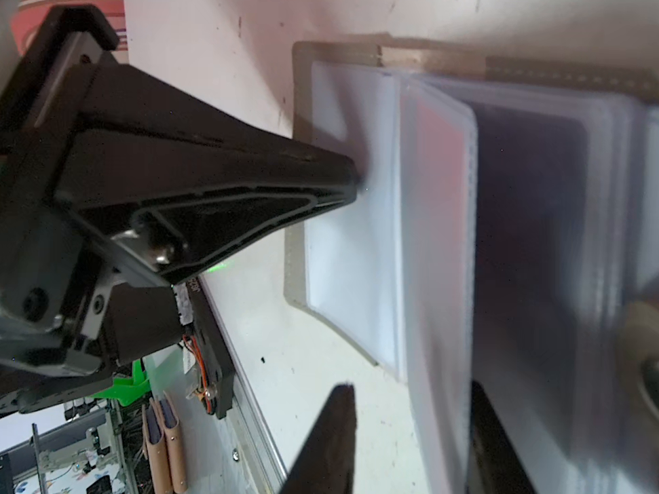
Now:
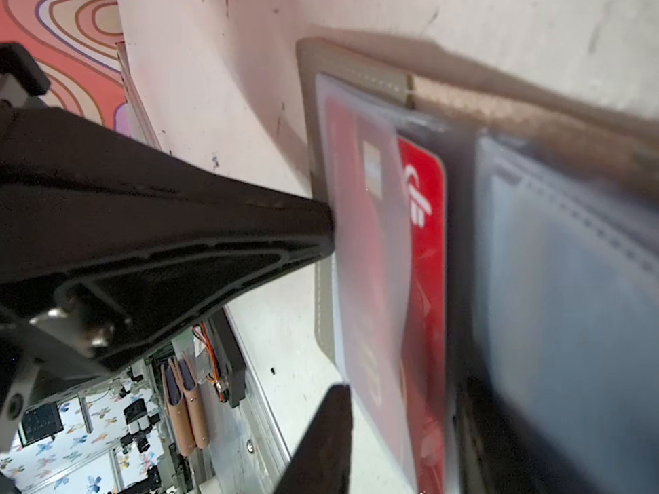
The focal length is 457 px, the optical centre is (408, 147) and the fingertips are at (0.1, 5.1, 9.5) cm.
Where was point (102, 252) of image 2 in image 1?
[167, 187]
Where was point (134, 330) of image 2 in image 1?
[190, 253]
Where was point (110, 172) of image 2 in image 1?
[171, 122]
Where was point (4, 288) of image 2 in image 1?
[93, 211]
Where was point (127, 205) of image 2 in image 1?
[185, 150]
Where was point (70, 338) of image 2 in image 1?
[141, 254]
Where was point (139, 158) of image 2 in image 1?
[195, 111]
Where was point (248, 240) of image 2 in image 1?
[283, 186]
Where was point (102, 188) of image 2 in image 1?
[165, 135]
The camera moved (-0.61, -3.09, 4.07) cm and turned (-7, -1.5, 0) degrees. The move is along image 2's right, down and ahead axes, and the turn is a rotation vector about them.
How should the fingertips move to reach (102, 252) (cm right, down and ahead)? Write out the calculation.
Match in image 1: (167, 187)
Lens distortion: small
With the camera's turn undone = (167, 187) rotated by (7, 1.5, 0) degrees = (183, 131)
Parallax in y = 131 - 252 = -121 px
Pixels from centre = 131 - 147 = -16 px
Depth = (focal length * move down - pixels from centre * move ahead) / parallax = (457 * (-3.09) - (-16) * 4.07) / (-121) = (-1412.13 - (-65.12)) / (-121) = -1347.01 / (-121) = 11.1 cm
Right of the camera: about -7.5 cm
Down from the camera: about 2.4 cm
From the fingertips = (right, down, depth) - fingertips = (-7.5, 2.4, 11.1) - (0.1, 5.1, 9.5) = (-7.6, -2.7, 1.6) cm
Between the fingers? no
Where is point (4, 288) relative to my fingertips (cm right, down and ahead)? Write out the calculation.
Match in image 1: (93, 211)
Lens distortion: small
With the camera's turn undone = (93, 211) rotated by (7, 1.5, 0) degrees = (113, 154)
Parallax in y = 154 - 288 = -134 px
Pixels from centre = 154 - 147 = 7 px
Depth = (focal length * move down - pixels from centre * move ahead) / parallax = (457 * (-3.09) - 7 * 4.07) / (-134) = (-1412.13 - 28.49) / (-134) = -1440.62 / (-134) = 10.8 cm
Right of the camera: about -9.6 cm
Down from the camera: about 3.1 cm
From the fingertips = (right, down, depth) - fingertips = (-9.6, 3.1, 10.8) - (0.1, 5.1, 9.5) = (-9.7, -2.0, 1.3) cm
Between the fingers? no
